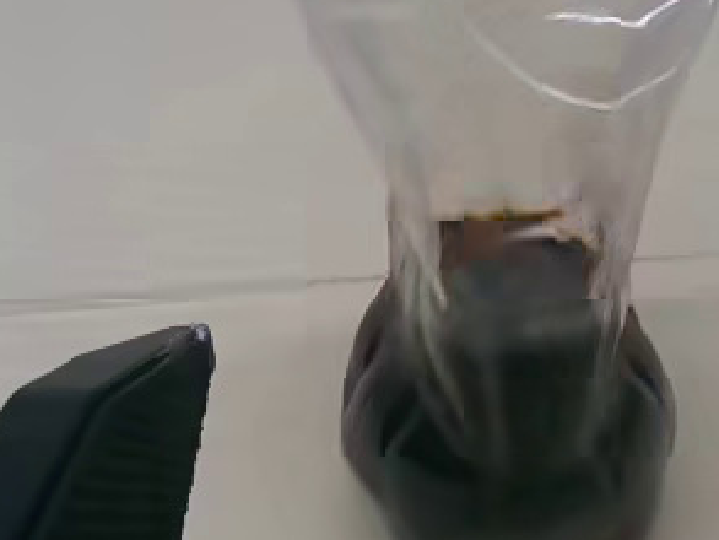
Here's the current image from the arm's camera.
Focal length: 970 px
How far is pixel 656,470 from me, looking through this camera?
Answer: Around 6.3 in.
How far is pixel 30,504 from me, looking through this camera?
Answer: Around 2.6 in.
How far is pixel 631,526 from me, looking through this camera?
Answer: Around 6.4 in.
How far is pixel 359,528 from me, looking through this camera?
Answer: Around 7.1 in.
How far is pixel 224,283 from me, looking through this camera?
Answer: Around 10.6 in.
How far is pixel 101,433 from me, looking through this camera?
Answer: Around 3.0 in.
